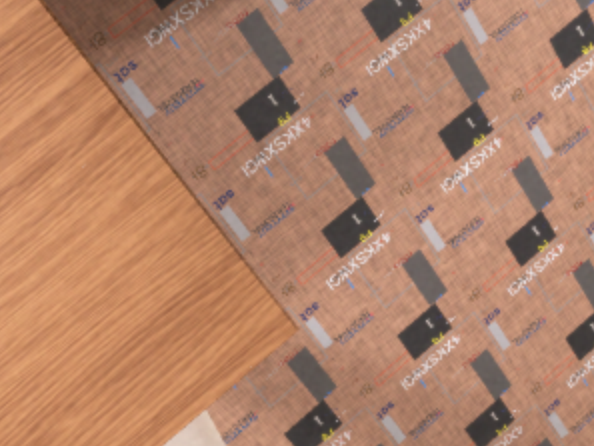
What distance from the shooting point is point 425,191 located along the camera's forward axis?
135.3cm

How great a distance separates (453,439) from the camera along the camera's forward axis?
60.00 inches

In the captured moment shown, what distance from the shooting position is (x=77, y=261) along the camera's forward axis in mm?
450

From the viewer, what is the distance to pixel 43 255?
44.2cm

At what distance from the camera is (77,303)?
457 mm

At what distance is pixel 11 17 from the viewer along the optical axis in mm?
399
